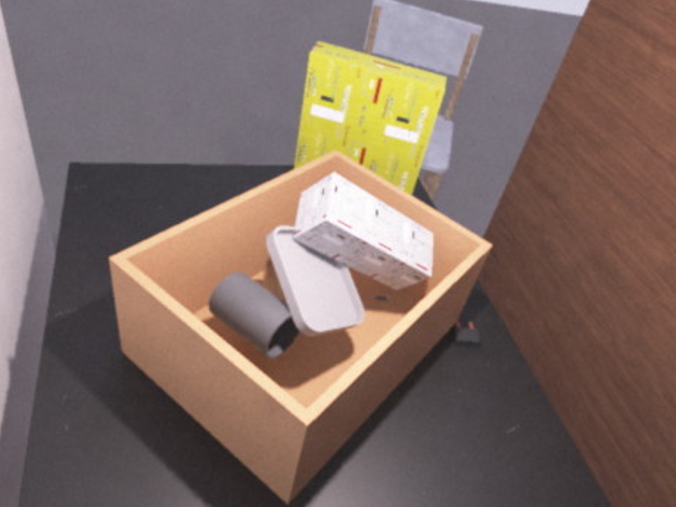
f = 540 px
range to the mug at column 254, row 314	67 cm
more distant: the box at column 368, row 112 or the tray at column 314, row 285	The box
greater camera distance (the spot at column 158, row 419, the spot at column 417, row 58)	The spot at column 417, row 58
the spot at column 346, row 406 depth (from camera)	60 cm
